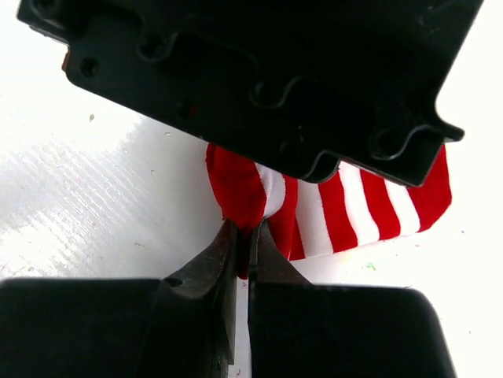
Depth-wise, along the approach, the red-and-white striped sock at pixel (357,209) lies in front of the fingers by 0.018m.
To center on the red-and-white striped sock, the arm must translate right.
